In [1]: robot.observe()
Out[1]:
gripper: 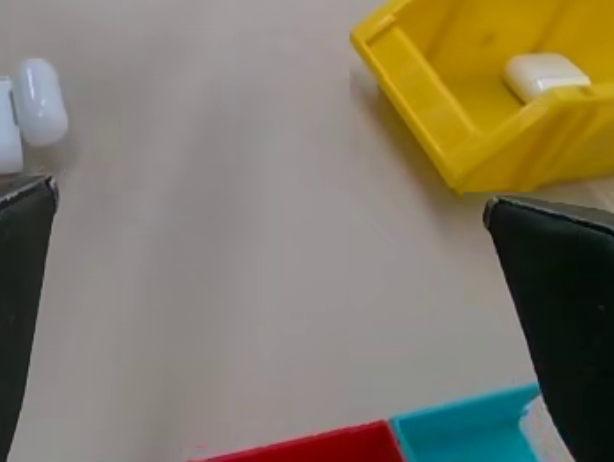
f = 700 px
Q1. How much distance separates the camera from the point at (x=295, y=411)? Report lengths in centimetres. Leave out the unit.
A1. 26.4

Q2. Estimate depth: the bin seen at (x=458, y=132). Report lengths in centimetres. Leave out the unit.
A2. 34.7

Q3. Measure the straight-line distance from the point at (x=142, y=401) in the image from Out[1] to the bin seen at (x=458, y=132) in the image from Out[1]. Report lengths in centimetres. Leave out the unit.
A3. 19.5

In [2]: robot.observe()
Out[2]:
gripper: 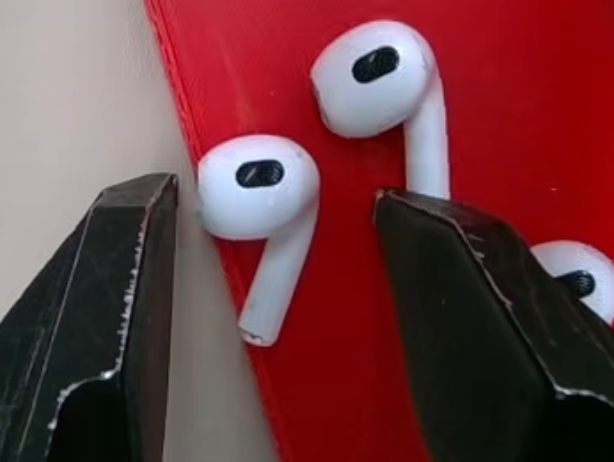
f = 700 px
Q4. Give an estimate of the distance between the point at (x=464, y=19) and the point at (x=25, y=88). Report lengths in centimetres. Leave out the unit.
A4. 6.7

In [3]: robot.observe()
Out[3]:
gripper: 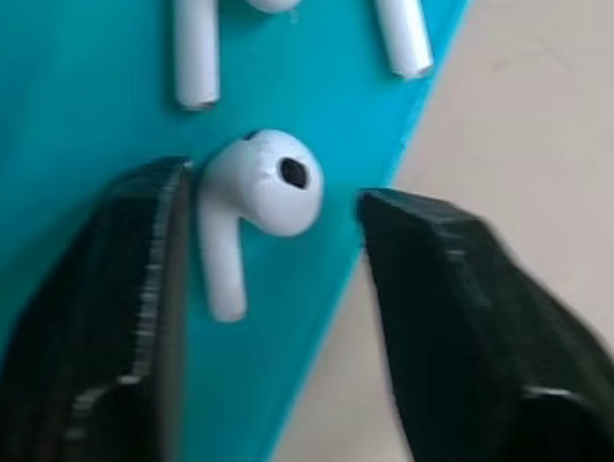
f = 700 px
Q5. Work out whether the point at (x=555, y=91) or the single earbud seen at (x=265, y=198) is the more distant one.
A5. point at (x=555, y=91)

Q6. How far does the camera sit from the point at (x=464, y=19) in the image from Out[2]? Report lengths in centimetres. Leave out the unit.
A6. 10.8

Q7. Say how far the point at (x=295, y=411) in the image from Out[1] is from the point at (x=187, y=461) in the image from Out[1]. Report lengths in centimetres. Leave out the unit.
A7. 4.5

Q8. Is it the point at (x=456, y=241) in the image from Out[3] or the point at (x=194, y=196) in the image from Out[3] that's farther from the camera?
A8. point at (x=194, y=196) in the image from Out[3]

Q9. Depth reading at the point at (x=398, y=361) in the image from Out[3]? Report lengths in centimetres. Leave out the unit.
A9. 9.0

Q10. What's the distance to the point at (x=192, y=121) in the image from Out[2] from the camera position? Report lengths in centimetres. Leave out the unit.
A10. 10.4

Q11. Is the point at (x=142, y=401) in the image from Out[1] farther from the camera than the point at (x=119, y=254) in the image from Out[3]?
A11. yes

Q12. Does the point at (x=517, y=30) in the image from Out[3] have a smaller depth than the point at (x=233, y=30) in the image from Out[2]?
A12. no

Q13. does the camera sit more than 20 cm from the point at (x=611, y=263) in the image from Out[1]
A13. no

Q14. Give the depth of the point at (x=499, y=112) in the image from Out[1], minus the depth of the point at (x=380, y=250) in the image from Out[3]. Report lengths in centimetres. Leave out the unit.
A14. 32.9

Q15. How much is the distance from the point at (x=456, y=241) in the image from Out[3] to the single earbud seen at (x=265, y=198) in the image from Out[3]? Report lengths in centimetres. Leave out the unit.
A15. 2.9

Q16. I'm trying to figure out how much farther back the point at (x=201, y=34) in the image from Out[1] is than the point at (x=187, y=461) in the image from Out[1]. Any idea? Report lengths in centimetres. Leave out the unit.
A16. 16.1

